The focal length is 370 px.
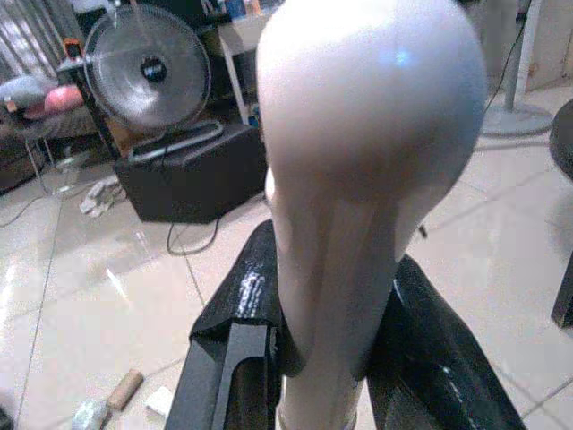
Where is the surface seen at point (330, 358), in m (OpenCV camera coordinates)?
(0.008, 0.026, 0.067)

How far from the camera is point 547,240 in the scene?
3.319ft

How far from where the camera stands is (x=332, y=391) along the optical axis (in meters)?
0.078

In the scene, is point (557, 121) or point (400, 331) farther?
point (557, 121)

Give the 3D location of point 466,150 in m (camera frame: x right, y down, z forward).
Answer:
(0.030, -0.011, 0.062)

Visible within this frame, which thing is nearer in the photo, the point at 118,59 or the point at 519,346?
the point at 519,346

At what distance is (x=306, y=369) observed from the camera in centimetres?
7.0

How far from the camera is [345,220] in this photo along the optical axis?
0.213ft

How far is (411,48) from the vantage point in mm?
53

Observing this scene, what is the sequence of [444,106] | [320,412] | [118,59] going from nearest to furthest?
[444,106], [320,412], [118,59]

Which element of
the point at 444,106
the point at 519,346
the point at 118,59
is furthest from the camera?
the point at 118,59

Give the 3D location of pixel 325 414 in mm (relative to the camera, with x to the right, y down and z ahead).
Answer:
(9, 47, 87)

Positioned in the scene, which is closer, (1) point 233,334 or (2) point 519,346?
(1) point 233,334

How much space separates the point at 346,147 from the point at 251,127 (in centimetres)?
142.9

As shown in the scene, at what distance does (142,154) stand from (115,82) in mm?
270

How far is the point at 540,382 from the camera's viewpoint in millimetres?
740

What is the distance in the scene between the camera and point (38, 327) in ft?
3.785

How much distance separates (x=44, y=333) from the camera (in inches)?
44.24

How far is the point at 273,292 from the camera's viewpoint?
6.4cm

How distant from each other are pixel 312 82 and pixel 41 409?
1.162 meters

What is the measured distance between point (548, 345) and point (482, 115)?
3.140ft

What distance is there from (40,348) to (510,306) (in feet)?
4.241
